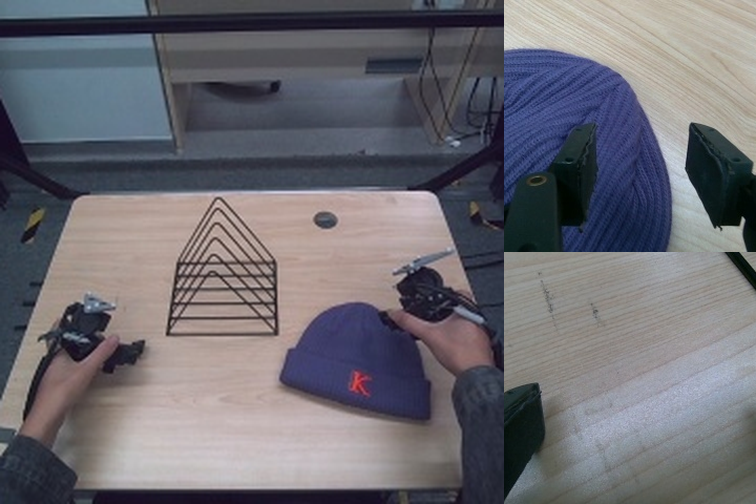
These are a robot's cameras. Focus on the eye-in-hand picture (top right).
Looking through the camera, the beanie seen at <522, 116> is about 15.8 centimetres away.
Between the spot at <662, 70> and the spot at <715, 188>, the nearer to the camera turns out to be the spot at <715, 188>.
Of the spot at <621, 239> and the spot at <686, 180>, the shallower in depth is the spot at <621, 239>.
